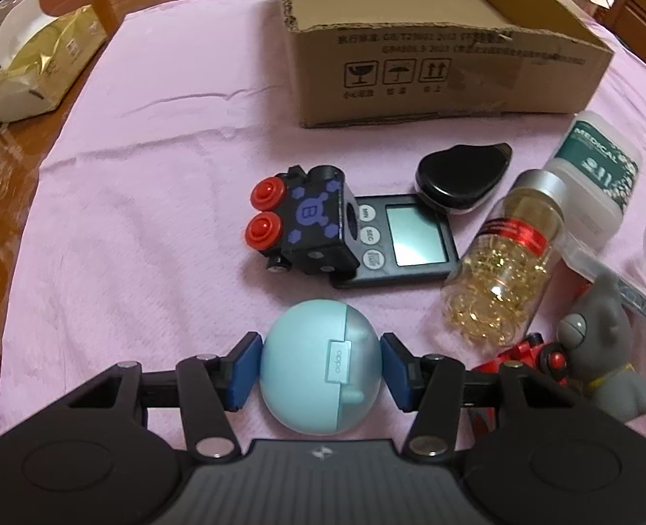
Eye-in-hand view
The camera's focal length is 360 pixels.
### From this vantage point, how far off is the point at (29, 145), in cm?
24.3 centimetres

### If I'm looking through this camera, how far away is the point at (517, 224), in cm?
14.7 centimetres

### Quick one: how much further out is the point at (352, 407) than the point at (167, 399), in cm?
3.4 centimetres

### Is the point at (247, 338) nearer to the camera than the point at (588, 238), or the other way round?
the point at (247, 338)

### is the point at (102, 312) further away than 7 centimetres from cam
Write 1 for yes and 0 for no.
1

